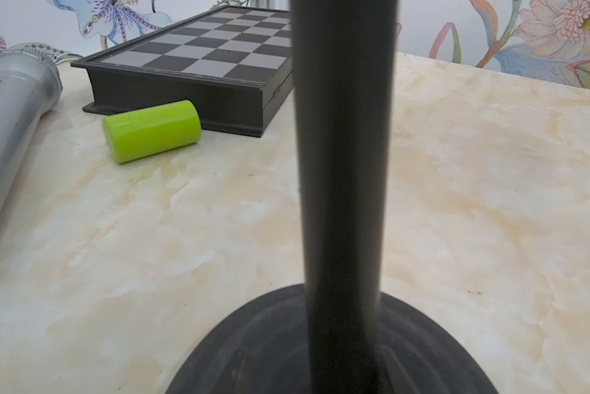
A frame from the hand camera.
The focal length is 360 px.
**need width of the green cylinder
[centimetres]**
2.9

**The chessboard box near [166, 67] from the green cylinder near [155, 129], distance, in centimetres?**
7.9

**Is it the green cylinder or the chessboard box that's closer to the camera?**
green cylinder

